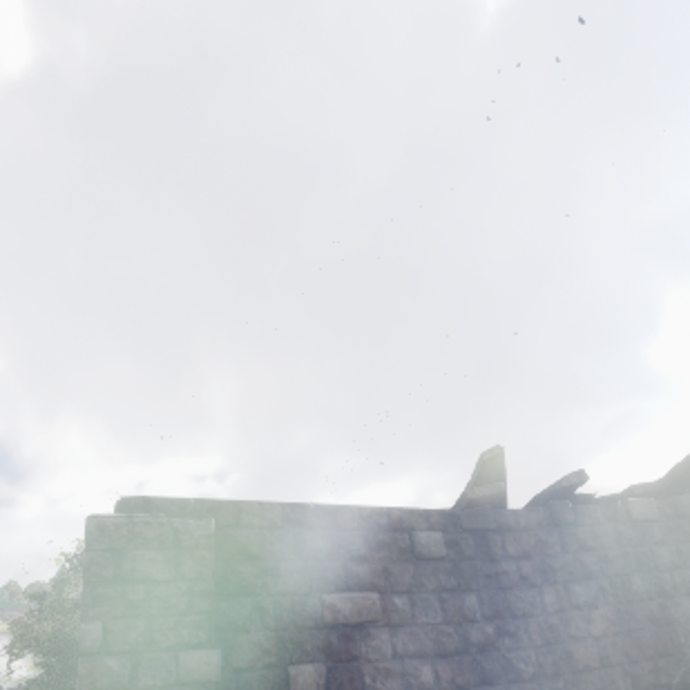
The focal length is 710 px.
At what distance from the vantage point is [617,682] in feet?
29.0

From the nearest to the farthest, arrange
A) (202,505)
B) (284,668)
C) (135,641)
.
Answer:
(135,641) < (284,668) < (202,505)

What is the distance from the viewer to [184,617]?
7371 millimetres

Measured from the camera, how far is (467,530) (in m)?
9.44

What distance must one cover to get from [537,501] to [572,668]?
8.16 ft

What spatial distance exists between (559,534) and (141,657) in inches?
234

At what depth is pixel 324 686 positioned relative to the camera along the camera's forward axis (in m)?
7.66

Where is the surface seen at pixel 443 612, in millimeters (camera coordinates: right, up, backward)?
(1264, -3527, -8681)

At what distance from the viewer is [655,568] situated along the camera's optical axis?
10027 mm

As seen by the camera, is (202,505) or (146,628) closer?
(146,628)

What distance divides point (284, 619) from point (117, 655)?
1.89 meters

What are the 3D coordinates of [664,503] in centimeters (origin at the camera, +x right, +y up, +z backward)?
(517, -262, -1081)

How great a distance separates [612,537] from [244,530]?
556 cm

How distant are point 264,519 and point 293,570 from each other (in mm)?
721

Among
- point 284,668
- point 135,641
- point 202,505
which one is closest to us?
point 135,641

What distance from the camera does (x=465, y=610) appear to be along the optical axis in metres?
8.79

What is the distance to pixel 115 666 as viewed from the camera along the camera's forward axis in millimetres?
6943

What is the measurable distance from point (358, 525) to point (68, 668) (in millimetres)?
15357

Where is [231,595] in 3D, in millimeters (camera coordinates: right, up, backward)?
(-1309, -2947, -7991)

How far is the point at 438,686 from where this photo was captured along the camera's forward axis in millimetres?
8116

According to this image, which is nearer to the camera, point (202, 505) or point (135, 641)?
point (135, 641)

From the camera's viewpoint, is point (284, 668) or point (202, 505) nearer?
point (284, 668)

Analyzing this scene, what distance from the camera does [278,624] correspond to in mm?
7980
